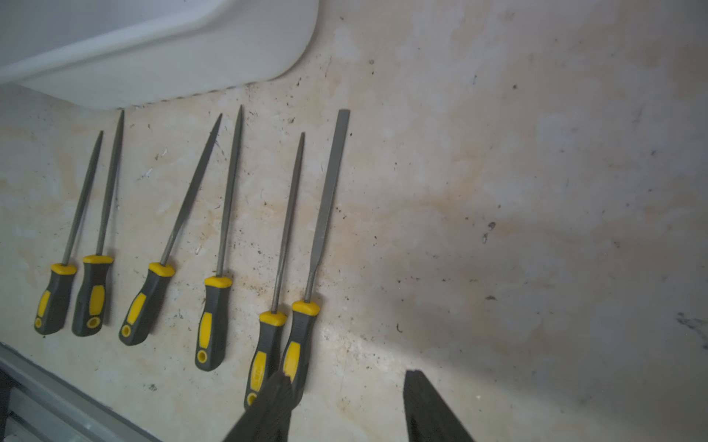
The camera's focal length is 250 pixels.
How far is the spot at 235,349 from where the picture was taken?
about 174mm
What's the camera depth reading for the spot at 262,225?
about 169mm
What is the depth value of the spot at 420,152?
about 142mm
